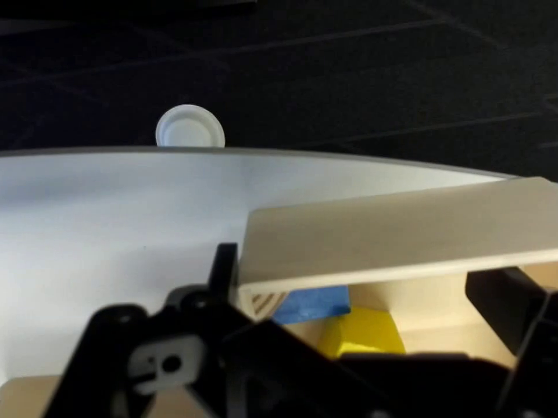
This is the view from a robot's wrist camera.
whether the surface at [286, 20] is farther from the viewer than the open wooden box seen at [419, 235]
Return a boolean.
true
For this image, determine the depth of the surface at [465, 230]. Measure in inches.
6.5in
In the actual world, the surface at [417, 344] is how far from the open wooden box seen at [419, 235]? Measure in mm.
100mm
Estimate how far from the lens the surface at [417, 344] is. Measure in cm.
23.8cm
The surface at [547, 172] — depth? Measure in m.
1.027m
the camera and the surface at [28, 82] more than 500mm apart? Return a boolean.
true
